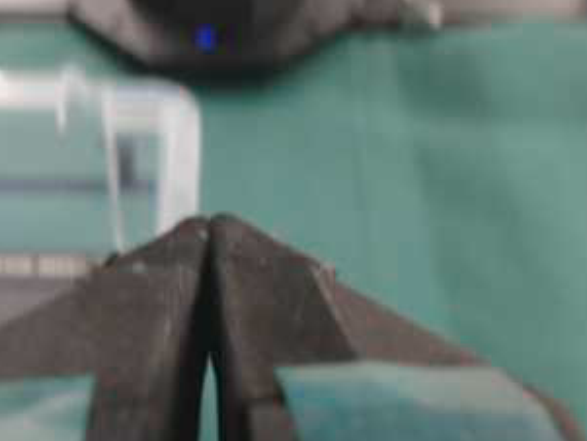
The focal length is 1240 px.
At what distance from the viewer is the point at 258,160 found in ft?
2.61

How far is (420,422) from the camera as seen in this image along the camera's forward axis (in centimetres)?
9.7

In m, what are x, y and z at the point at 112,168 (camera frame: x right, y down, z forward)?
(-0.088, -0.025, 0.597)

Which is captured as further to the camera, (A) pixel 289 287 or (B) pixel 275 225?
(B) pixel 275 225

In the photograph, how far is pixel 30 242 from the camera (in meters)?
0.63

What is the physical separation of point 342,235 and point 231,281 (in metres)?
0.61

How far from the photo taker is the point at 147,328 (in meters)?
0.12

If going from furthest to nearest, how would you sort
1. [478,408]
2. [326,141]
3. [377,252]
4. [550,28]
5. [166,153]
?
[550,28] → [326,141] → [377,252] → [166,153] → [478,408]

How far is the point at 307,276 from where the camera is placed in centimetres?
13.6

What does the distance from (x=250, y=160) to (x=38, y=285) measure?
26.7 cm

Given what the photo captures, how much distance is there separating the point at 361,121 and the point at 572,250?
0.17 metres

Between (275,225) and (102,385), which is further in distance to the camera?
(275,225)

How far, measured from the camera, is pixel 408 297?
2.328ft

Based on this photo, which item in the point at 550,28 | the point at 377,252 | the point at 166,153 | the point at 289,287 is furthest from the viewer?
the point at 550,28

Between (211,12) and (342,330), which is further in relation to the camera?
(211,12)

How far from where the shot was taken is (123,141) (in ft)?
1.93

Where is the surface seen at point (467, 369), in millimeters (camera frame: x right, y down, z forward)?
(15, 13, 108)

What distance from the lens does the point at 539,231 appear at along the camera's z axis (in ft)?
2.49

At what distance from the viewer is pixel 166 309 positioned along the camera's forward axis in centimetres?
12.1

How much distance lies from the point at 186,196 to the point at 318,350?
1.433ft

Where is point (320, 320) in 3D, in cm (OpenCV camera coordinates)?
(0.3, 1.0, 12.1)

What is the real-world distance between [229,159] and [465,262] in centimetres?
16.6
